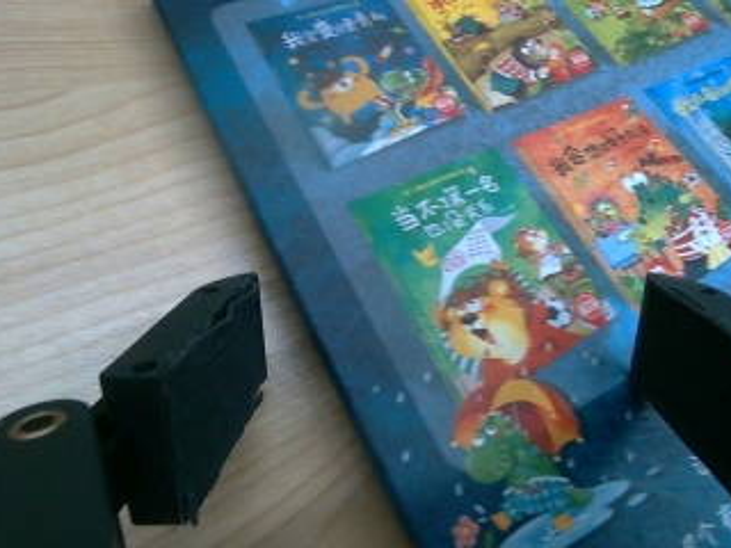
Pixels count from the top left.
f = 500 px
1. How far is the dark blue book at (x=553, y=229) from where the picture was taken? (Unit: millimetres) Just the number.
113
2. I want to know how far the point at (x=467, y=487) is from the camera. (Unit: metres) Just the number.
0.089
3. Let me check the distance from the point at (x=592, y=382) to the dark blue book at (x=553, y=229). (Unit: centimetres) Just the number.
3.6
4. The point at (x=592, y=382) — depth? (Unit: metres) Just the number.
0.098
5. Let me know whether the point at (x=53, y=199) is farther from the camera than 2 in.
Yes
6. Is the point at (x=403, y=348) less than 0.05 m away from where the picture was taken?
No
